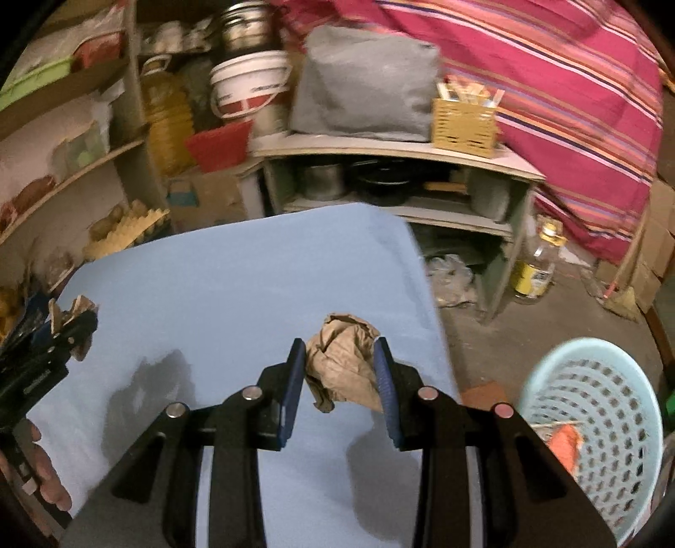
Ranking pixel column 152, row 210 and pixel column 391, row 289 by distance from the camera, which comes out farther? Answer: pixel column 152, row 210
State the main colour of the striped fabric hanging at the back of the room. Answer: Pinkish red
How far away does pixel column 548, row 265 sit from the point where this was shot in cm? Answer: 76.5 cm
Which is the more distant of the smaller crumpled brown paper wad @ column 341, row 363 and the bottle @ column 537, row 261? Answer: the bottle
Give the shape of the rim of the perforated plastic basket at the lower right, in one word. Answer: Oval
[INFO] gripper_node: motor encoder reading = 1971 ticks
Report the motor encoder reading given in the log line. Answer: The motor encoder reading is 1971 ticks.
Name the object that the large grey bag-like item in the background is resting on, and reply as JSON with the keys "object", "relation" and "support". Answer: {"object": "large grey bag-like item", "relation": "on", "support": "wooden shelf unit"}
